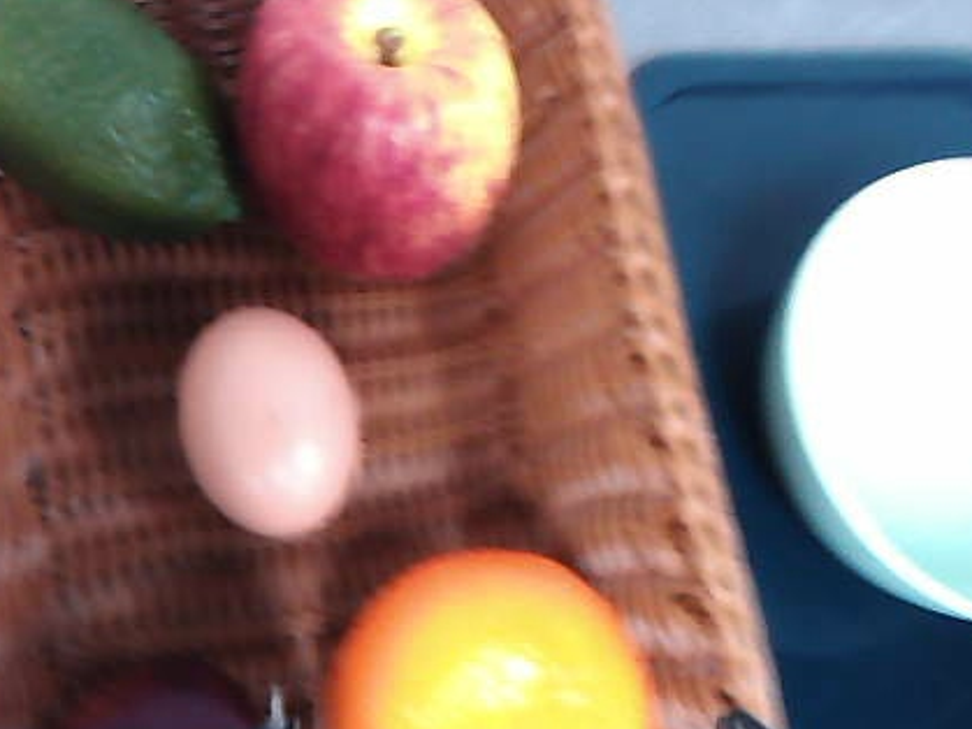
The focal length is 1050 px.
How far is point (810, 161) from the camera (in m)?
0.37
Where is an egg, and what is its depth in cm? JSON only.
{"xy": [267, 402], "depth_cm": 25.5}
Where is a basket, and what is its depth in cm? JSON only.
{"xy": [26, 539], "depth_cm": 26.6}
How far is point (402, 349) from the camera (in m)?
0.31
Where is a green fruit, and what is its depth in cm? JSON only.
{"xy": [47, 66], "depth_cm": 24.4}
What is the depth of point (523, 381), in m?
0.31
